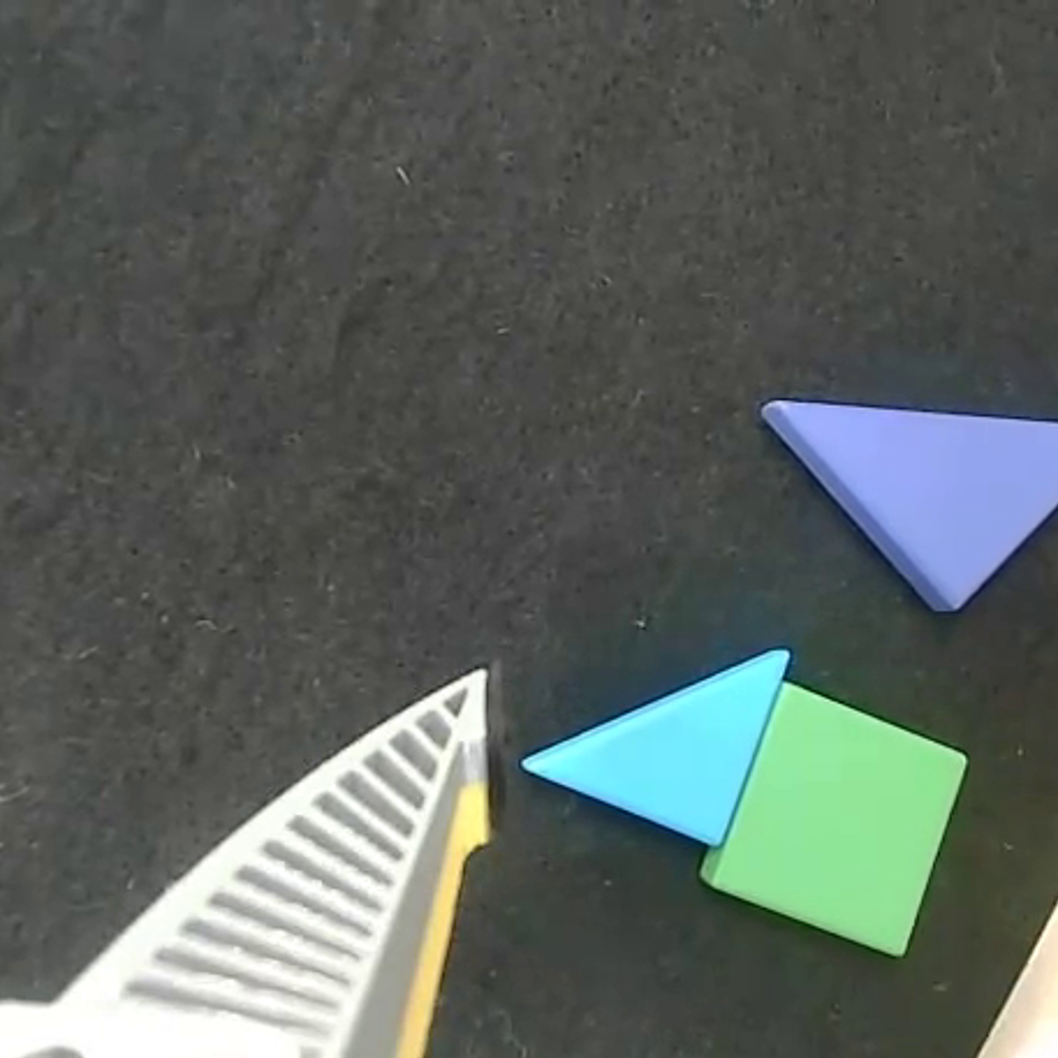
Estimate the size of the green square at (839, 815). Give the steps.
Real span ≈ 3.3 cm
Opposite edges: (799, 917), (877, 721)
Span in the image = √((877 - 799)² + (917 - 721)²) = 211 px
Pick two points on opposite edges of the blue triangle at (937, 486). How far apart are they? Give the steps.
Real span ≈ 3.2 cm
Opposite edges: (928, 602), (943, 415)
Span in the image = √((943 - 928)² + (602 - 415)²) = 188 px
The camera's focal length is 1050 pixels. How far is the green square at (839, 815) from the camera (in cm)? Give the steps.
Distance from the camera = focal length · real span / span in the image = 1050 · 3.3 / 211 = 16.4 cm
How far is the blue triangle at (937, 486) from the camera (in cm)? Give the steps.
Distance from the camera = focal length · real span / span in the image = 1050 · 3.2 / 188 = 17.9 cm
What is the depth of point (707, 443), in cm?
18.0
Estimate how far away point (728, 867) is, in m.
0.166
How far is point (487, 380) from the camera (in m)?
0.175
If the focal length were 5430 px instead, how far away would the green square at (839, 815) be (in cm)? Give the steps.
Distance from the camera = focal length · real span / span in the image = 5430 · 3.3 / 211 = 84.9 cm
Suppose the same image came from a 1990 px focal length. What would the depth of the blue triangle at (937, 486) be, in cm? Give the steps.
Distance from the camera = focal length · real span / span in the image = 1990 · 3.2 / 188 = 33.9 cm
